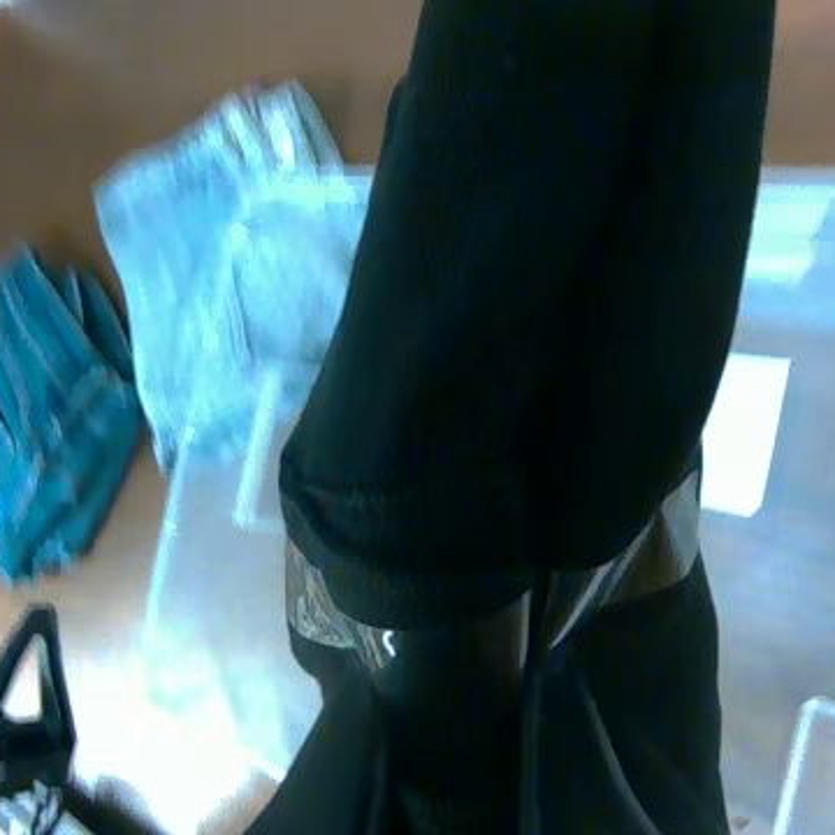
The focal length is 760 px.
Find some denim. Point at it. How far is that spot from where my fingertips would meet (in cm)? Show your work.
Where the fingertips would meet: at (409, 691), depth: about 9.5 cm
Denim: at (38, 383), depth: about 61.4 cm
Ahead = object depth - fingertip depth = 61.4 - 9.5 = 51.9 cm
Right of the fingertips: about -30.5 cm
Down from the fingertips: about -6.0 cm
Straight-line distance = sqrt(ahead^2 + right^2 + down^2) = sqrt(51.9^2 + (-30.5)^2 + (-6.0)^2) = 60.5 cm
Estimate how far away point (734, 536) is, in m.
0.363
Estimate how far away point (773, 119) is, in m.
0.382
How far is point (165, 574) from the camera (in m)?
0.583
